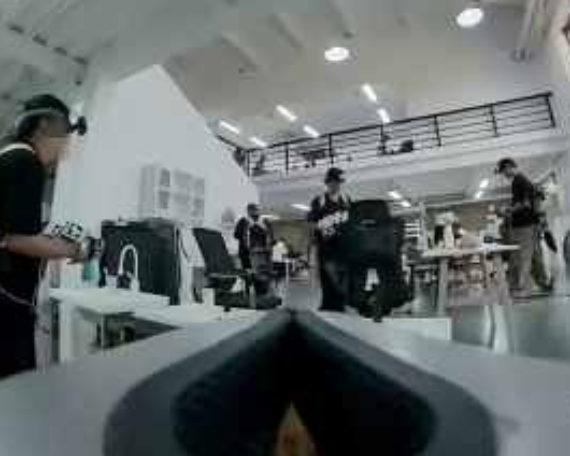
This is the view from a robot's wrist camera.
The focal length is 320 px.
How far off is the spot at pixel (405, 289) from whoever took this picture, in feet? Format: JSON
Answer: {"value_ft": 7.8}
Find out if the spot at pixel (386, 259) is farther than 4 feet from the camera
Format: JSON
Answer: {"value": true}
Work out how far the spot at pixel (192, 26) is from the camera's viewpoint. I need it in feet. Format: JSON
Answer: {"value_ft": 6.7}
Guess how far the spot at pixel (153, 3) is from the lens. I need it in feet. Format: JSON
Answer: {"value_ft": 6.6}
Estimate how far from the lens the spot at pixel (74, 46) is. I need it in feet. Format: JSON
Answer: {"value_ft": 8.1}
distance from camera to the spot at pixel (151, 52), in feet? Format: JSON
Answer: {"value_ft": 7.5}
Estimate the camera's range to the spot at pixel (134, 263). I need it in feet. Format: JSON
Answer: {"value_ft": 7.2}
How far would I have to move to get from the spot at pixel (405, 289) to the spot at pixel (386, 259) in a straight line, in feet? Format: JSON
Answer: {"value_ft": 0.9}
